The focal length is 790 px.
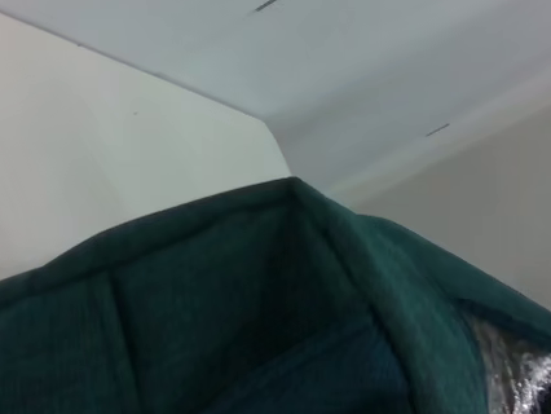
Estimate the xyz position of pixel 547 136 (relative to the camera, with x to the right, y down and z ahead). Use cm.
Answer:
(46.4, -12.1, 138.3)

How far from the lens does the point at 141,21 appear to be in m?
0.545

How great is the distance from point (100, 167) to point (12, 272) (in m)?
0.139

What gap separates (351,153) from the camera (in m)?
1.131

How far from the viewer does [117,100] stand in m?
0.561

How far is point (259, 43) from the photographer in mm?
660

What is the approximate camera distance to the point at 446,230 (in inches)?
56.03

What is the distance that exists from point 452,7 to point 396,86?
6.91 inches

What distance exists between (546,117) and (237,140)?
0.800 metres

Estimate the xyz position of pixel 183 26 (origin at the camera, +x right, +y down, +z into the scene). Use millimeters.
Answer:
(-68, -133, 578)

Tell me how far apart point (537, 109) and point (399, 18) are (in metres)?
0.703

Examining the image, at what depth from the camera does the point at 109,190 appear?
1.595 ft

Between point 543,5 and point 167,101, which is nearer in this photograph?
point 167,101

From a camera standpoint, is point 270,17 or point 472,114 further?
point 472,114

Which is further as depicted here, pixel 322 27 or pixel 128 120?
pixel 322 27

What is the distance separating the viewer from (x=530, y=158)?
4.556 feet

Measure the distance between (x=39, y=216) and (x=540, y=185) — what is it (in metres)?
1.134

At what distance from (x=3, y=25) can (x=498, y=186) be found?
1.089 meters

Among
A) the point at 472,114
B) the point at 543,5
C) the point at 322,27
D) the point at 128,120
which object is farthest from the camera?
the point at 472,114

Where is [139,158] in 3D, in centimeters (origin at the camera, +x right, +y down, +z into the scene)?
(-9.6, -3.4, 54.8)

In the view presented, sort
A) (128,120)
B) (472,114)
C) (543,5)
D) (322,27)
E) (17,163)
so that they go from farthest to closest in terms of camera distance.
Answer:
(472,114) → (543,5) → (322,27) → (128,120) → (17,163)

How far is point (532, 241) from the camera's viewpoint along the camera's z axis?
4.534 ft

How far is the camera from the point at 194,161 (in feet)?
2.098
